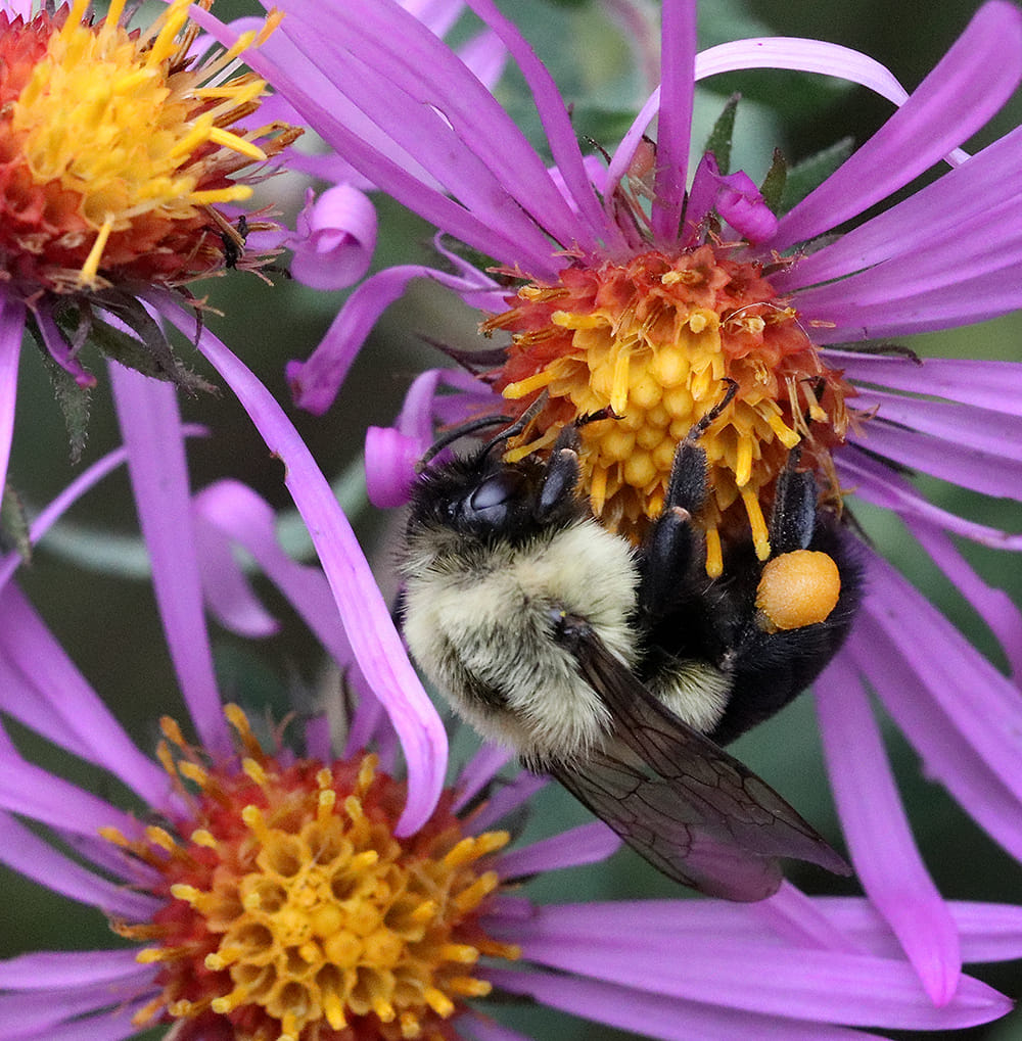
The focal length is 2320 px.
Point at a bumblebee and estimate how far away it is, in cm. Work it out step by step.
Position in the image: (631, 647)
Opposite edges: (418, 480), (847, 867)
Size in pixels = √((847 − 418)² + (867 − 480)²) = 578 px
Actual size ≈ 1.3 cm
Distance from the camera = focal length × actual size / size in pixels = 2320 × 1.3 / 578 = 5.2 cm
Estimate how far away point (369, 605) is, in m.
0.05
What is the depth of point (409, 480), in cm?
5.4
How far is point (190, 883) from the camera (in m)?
0.06
